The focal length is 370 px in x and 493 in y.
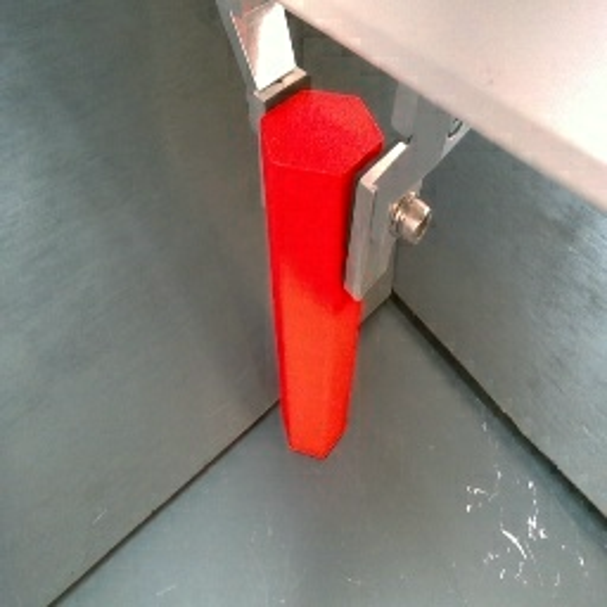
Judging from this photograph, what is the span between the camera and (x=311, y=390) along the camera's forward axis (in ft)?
0.613

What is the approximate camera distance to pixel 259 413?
9.12 inches

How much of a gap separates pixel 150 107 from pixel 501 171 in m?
0.215

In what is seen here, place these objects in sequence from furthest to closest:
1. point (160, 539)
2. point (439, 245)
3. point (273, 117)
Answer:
point (439, 245)
point (160, 539)
point (273, 117)

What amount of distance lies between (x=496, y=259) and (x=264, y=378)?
0.159 m

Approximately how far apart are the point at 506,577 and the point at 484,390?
8.0 cm

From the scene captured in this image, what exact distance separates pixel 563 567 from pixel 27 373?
0.285 meters

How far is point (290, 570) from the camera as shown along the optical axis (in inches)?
7.82

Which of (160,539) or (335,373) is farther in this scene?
(160,539)

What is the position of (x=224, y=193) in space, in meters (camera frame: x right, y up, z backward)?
(-0.042, 0.049, -0.215)

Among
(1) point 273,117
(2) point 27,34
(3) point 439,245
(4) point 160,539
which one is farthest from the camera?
(3) point 439,245

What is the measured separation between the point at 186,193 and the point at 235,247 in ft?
0.118

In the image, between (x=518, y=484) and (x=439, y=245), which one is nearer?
(x=518, y=484)

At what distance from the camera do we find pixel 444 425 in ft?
0.776

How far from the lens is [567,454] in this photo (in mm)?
209

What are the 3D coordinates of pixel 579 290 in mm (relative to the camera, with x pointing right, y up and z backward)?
(163, 7, -212)

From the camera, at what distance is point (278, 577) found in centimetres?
19.7

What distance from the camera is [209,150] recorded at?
21.1cm

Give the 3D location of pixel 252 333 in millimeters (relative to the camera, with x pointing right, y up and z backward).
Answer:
(-27, -12, -227)

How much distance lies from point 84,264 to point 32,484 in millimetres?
84

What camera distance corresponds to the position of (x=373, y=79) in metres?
0.254

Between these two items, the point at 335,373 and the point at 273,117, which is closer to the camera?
the point at 273,117

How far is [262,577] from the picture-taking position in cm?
19.7
